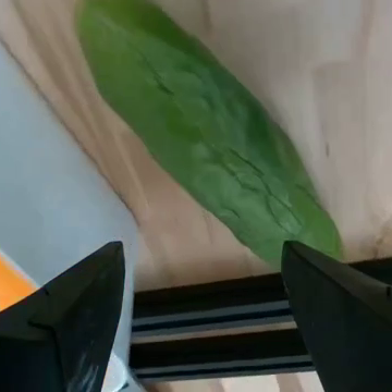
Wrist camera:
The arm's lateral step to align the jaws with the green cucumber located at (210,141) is 0.3 cm to the right.
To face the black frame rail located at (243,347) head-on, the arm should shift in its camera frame down.
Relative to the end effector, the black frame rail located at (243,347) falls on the right.
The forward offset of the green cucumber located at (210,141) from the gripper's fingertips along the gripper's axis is 3.4 cm.
